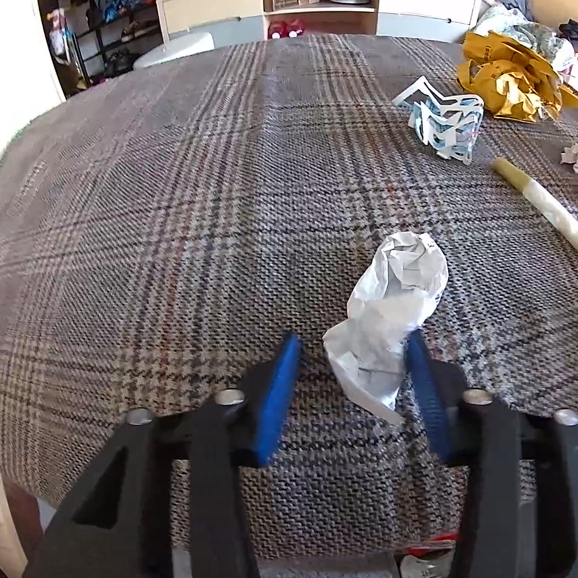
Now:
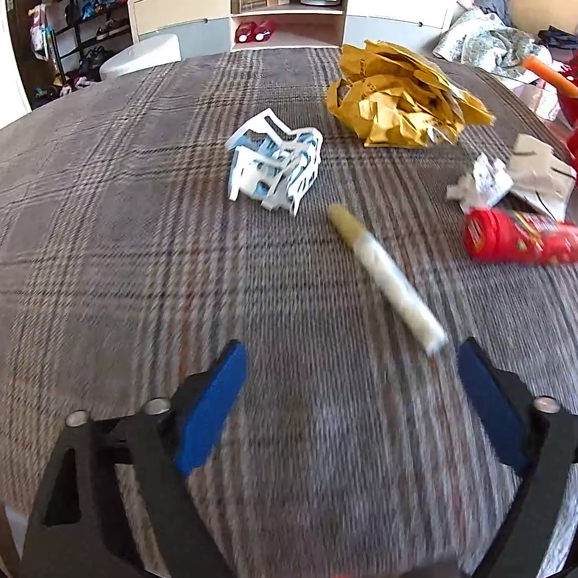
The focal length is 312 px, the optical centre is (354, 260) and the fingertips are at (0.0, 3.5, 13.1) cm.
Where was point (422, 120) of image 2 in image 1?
[535, 99]
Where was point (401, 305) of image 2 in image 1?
[571, 231]
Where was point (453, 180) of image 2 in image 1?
[559, 149]
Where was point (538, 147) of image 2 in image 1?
out of view
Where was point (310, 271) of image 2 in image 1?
[498, 207]
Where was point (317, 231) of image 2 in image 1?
[489, 178]
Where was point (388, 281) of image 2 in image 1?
[558, 215]
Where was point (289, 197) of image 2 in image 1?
[456, 151]
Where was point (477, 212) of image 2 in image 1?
out of view
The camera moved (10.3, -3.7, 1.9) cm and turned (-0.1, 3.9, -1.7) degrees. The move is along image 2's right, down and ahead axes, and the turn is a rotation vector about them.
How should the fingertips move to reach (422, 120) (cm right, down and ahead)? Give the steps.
Same point in image 1: (535, 99)
Lens distortion: too large to triangulate
Depth ≈ 21.4 cm
Right of the camera ≈ 5.1 cm
Down from the camera ≈ -10.5 cm
From the fingertips = (right, down, depth) - fingertips = (5.1, -10.5, 21.4) - (0.0, 3.5, 13.1) = (5.1, -14.0, 8.3) cm
Between the fingers? no
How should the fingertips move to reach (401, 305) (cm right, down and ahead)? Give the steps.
Same point in image 1: (571, 231)
Lens distortion: too large to triangulate
Depth ≈ 15.3 cm
Right of the camera = (x - centre x) × depth / focal length = (401 - 354) × 15.3 / 312 = 2.3 cm
Down from the camera = (y - centre y) × depth / focal length = (305 - 260) × 15.3 / 312 = 2.2 cm
From the fingertips = (right, down, depth) - fingertips = (2.3, 2.2, 15.3) - (0.0, 3.5, 13.1) = (2.3, -1.3, 2.2) cm
Between the fingers? no
